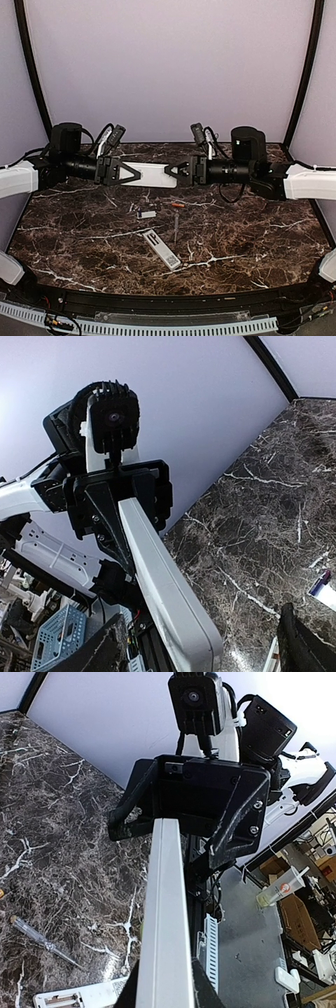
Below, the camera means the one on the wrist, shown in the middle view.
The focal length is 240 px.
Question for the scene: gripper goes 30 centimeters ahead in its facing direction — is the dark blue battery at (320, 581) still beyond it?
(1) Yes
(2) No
2
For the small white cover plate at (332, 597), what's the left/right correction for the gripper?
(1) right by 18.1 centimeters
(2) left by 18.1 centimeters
1
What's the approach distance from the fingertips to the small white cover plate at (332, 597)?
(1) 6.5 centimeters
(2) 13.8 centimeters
2
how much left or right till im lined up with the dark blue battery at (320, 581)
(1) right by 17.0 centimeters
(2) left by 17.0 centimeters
1
